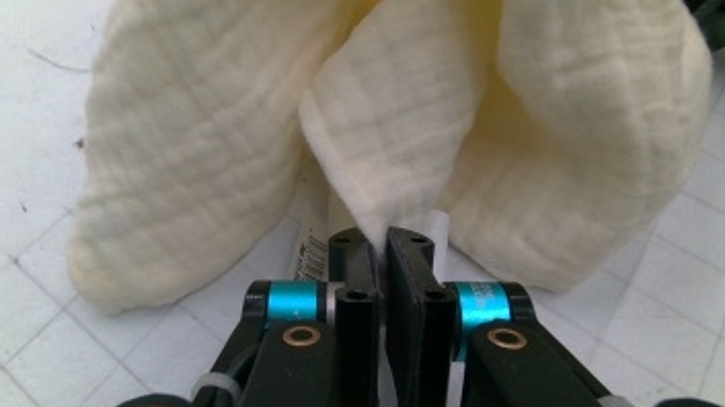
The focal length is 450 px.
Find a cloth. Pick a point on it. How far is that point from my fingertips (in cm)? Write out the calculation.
Where the fingertips would meet: at (371, 274), depth ≈ 11.4 cm
Cloth: at (391, 130), depth ≈ 9.2 cm
Forward = object depth − fingertip depth = 9.2 − 11.4 = -2.2 cm
Right of the fingertips ≈ 0.2 cm
Down from the fingertips ≈ -3.1 cm
Straight-line distance = √(forward² + right² + down²) = √((-2.2)² + 0.2² + (-3.1)²) = 3.8 cm
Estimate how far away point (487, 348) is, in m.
0.07
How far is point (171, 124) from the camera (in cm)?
9.7
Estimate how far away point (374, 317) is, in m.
0.08
